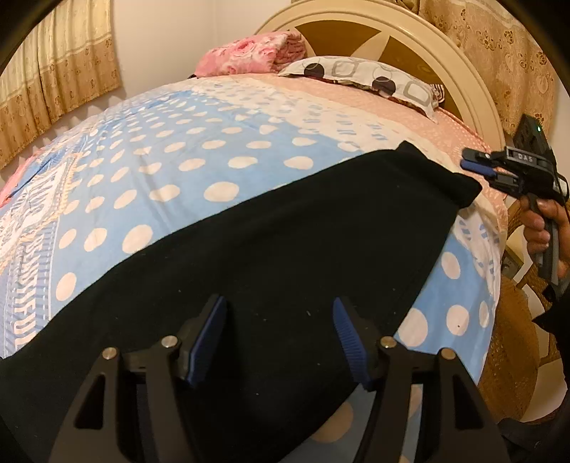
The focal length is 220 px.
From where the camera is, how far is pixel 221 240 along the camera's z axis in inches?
5.44

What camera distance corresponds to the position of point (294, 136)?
0.275 meters

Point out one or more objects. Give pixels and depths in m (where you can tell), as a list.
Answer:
- blue spotted blanket [171,167]: 0.221 m
- pink folded blanket [249,53]
- patterned pillow [370,82]: 0.525 m
- wicker chair [513,342]
- cream headboard [427,46]

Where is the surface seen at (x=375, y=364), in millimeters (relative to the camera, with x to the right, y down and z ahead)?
(34, 43, 63)

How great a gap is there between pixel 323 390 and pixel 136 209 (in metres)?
0.213

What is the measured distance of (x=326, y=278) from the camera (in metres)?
0.131

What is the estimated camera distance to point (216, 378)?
93mm

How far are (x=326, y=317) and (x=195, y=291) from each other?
77mm

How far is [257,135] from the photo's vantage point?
0.278 m

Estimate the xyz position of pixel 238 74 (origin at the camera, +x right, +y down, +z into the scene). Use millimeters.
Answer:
(-198, -830, 822)

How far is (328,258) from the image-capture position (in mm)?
139

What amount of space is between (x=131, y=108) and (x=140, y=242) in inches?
30.03

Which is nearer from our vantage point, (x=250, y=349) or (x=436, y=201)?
(x=250, y=349)

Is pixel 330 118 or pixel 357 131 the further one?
pixel 330 118

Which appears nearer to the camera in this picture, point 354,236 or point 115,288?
point 115,288

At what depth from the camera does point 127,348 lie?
92 millimetres

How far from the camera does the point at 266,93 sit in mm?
475

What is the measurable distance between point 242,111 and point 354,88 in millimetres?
477
